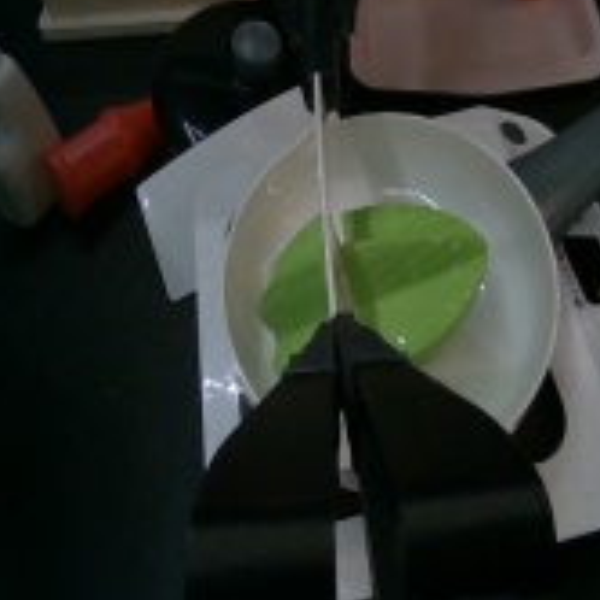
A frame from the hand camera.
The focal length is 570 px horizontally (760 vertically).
Between the surface at 12,131 and the surface at 9,388, the distance is 9.9 cm.
The 3D distance between the surface at 92,74 and the surface at 124,468 comes to 24.1 cm.
Taking depth into account, the surface at 106,558 and the surface at 95,410 are 5.3 cm apart.
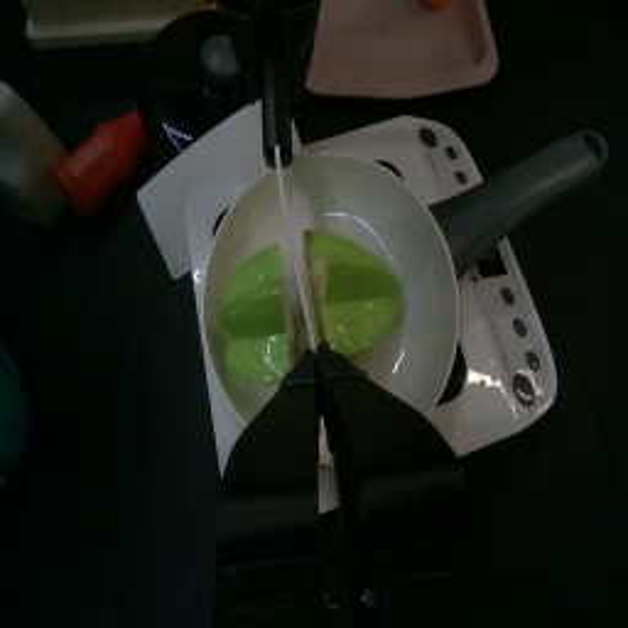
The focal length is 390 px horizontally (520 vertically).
Between the surface at 536,445 and the surface at 592,536, the distance is 4.3 cm.
The 3D distance between the surface at 543,447 and the surface at 69,536 comes to 25.6 cm.
Taking depth into account, the surface at 141,234 and the surface at 145,567 are 14.6 cm apart.
